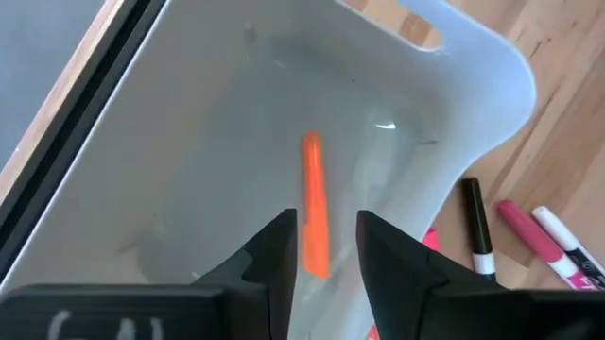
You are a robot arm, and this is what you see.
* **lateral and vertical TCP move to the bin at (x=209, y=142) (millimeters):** 66 to the left and 12 up
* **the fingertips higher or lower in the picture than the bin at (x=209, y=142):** lower
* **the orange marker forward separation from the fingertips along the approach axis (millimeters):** 61
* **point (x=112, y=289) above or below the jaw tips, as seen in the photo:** below
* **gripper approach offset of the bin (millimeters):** 77
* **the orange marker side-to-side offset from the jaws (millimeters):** 4 to the left
